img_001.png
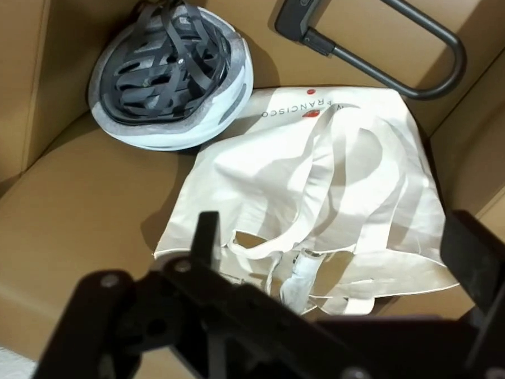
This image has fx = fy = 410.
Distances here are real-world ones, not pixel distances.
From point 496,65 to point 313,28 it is 28 centimetres.
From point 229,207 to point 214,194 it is 4 centimetres.
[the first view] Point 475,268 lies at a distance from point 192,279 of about 9 centimetres.
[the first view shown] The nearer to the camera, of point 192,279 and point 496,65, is point 192,279.
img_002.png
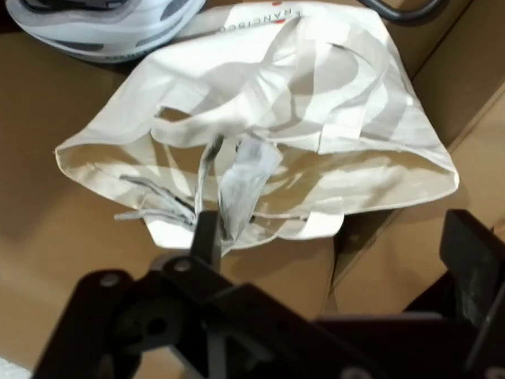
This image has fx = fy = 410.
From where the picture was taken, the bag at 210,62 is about 48 centimetres away.
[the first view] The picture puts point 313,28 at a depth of 64 centimetres.
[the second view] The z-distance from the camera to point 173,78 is 43 centimetres.
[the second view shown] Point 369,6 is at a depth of 57 centimetres.
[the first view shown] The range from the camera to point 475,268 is 14 centimetres.
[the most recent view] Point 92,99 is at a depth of 53 centimetres.
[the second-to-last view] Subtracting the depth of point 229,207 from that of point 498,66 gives 10 centimetres.
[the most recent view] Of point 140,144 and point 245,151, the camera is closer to point 245,151.
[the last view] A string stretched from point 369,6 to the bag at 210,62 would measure 26 centimetres.
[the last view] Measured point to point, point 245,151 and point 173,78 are 14 centimetres apart.
